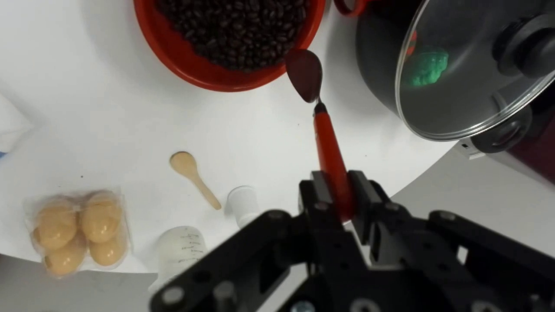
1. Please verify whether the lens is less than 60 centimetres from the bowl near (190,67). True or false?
True.
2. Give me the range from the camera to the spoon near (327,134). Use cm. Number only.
18.3
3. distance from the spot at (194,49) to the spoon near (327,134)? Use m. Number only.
0.182
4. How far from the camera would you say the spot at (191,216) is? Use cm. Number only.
48.4
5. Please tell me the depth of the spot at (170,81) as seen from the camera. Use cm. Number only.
34.3
